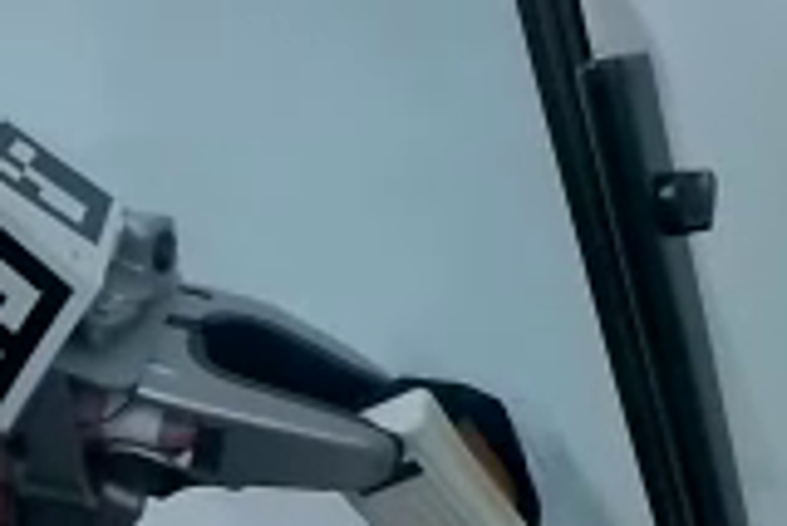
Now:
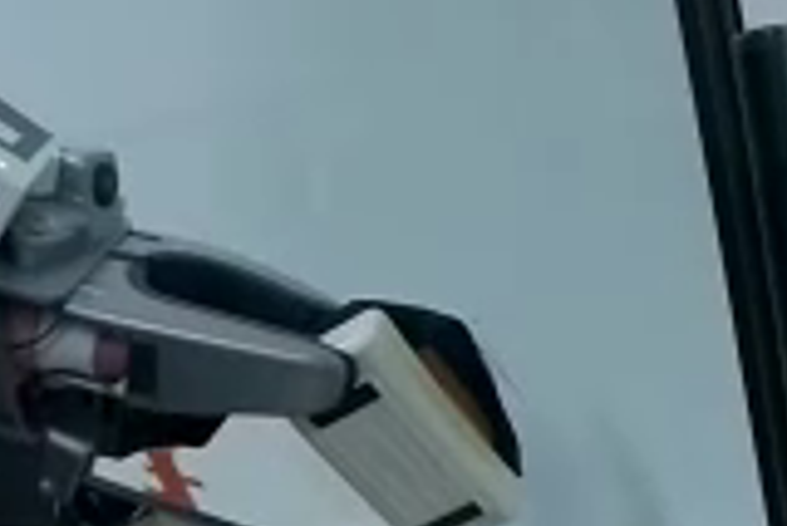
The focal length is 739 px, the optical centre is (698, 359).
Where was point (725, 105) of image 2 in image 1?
[576, 134]
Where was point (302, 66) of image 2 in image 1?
[187, 110]
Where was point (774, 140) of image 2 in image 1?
[623, 165]
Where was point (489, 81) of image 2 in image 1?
[360, 120]
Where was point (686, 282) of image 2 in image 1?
[557, 307]
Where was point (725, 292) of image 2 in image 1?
[594, 314]
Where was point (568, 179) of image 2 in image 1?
[439, 212]
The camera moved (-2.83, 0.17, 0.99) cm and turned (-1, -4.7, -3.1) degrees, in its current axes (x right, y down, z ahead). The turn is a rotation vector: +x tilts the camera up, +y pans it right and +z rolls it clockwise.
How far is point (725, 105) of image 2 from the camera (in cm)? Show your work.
Match in image 1: (576, 134)
Lens distortion: small
Without the rotation = (576, 134) rotated by (1, 4.7, 3.1) degrees = (650, 117)
Parallax in x = 650 − 725 = -75 px
Pixels from centre = 650 − 698 = -48 px
Depth = (focal length × move right − pixels from centre × move ahead) / parallax = (739 × (-2.83) − (-48) × 0.99) / (-75) = (-2091.37 − (-47.52)) / (-75) = -2043.85 / (-75) = 27.3 cm
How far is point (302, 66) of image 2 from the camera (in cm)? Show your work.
Match in image 1: (187, 110)
Lens distortion: too large to triangulate
Depth ≈ 34.0 cm
